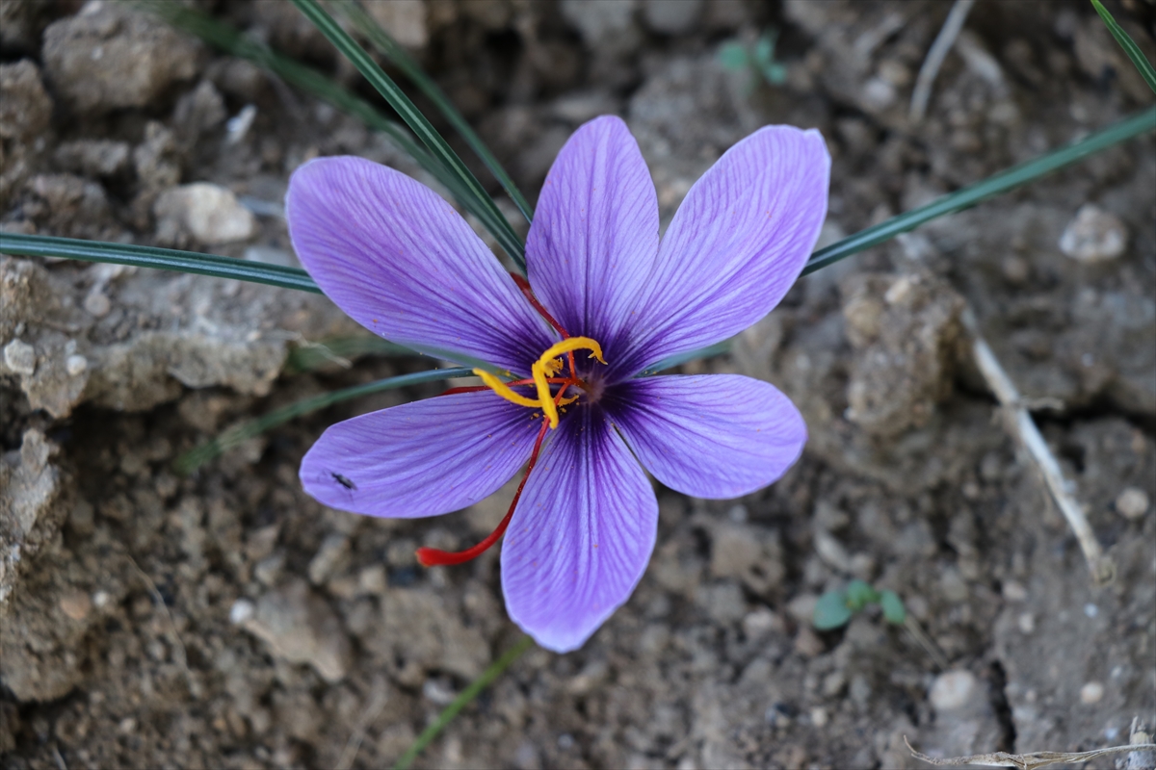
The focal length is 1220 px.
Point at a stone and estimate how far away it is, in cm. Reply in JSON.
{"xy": [900, 348], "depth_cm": 17.5}
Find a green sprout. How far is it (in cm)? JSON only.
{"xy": [853, 603], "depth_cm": 17.3}
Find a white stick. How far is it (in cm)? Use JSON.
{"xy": [1039, 453], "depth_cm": 17.7}
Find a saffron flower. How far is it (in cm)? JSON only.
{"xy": [563, 352], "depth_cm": 15.2}
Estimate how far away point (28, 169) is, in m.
0.176
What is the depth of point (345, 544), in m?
0.185
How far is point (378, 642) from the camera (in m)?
0.185
